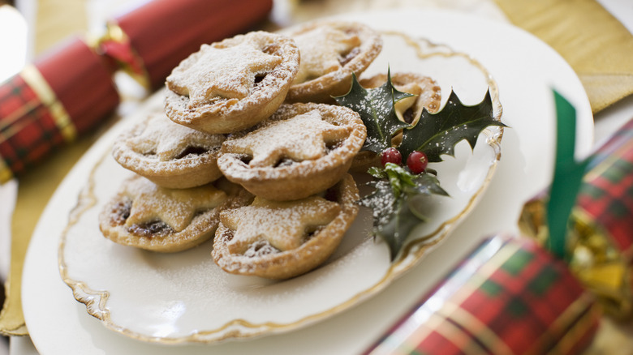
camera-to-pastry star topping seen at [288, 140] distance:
34 cm
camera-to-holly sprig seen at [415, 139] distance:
34 cm
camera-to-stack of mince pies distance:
34 cm
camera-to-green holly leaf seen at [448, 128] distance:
34 cm
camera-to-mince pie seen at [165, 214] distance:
37 cm
